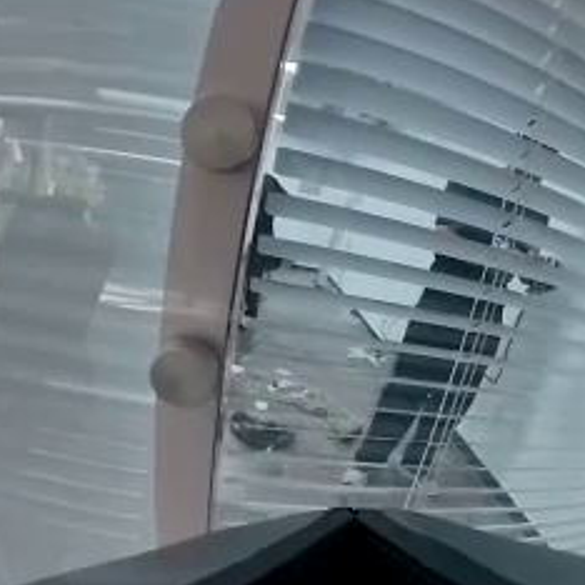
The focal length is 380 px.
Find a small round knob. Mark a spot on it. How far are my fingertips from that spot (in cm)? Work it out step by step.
Where the fingertips would meet: at (374, 500), depth ≈ 11.0 cm
Small round knob: at (183, 373), depth ≈ 17.2 cm
Ahead = object depth - fingertip depth = 17.2 - 11.0 = 6.2 cm
Right of the fingertips ≈ -8.7 cm
Down from the fingertips ≈ -3.1 cm
Total distance = √(ahead² + right² + down²) = √(6.2² + (-8.7)² + (-3.1)²) = 11.1 cm
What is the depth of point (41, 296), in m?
0.160
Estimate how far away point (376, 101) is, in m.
0.191
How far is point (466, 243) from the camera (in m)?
0.226
